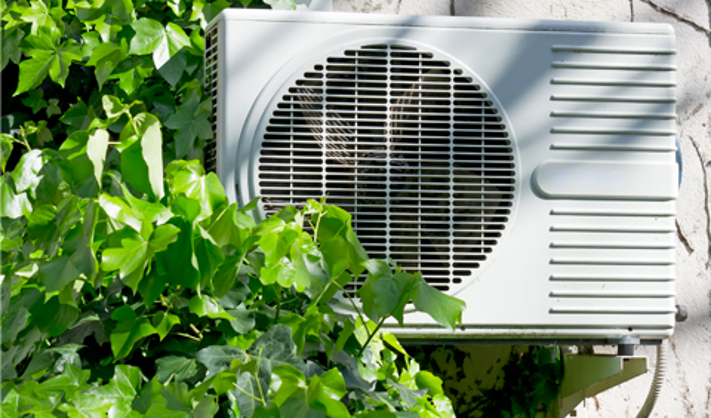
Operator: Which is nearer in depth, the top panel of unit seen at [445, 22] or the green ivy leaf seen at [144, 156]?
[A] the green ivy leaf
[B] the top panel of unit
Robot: [A]
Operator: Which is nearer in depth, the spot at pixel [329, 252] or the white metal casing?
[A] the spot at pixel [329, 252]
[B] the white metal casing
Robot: [A]
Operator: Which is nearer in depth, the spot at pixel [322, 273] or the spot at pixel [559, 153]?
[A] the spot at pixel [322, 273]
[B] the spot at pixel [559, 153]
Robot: [A]
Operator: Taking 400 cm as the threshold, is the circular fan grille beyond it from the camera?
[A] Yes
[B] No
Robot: [B]
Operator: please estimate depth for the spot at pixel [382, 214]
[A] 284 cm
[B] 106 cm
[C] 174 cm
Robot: [C]
